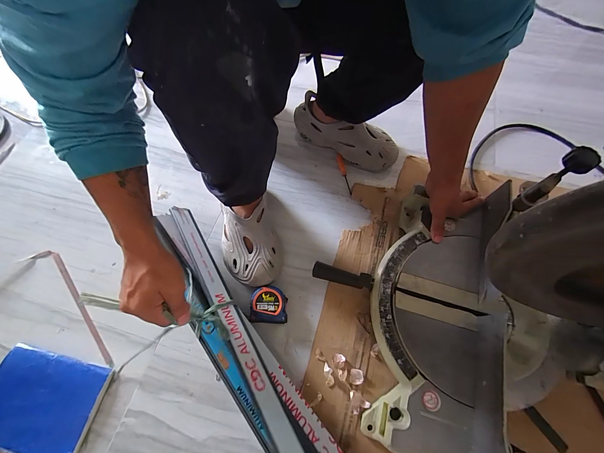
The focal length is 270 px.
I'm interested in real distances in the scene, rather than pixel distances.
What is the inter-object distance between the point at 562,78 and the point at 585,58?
0.098m

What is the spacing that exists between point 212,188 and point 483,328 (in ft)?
1.638

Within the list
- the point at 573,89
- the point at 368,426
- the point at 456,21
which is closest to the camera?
the point at 456,21

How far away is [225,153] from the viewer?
0.307 m

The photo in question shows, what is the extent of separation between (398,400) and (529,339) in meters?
0.226

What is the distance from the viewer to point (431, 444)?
0.385m

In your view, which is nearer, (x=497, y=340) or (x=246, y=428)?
(x=497, y=340)

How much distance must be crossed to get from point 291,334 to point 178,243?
0.272 meters

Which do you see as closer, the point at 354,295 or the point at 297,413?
the point at 297,413

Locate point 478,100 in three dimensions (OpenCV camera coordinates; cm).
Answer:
(23.6, -16.8, 36.1)

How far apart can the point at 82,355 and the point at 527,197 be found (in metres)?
0.858

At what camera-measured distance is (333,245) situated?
0.590 m

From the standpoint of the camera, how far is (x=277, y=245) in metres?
0.550

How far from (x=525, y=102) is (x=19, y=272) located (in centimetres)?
161.6

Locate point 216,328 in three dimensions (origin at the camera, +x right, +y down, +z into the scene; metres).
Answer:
(-0.133, 0.159, 0.421)

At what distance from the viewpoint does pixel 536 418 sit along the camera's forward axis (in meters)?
0.467

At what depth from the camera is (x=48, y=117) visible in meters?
0.289

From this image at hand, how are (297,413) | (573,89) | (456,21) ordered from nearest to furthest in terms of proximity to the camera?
1. (456,21)
2. (297,413)
3. (573,89)

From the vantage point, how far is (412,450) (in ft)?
1.241

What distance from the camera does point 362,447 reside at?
1.458 feet

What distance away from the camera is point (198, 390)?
0.479 meters

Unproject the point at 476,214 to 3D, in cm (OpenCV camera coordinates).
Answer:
(34.7, -2.4, 53.8)

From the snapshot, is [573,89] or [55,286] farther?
[573,89]
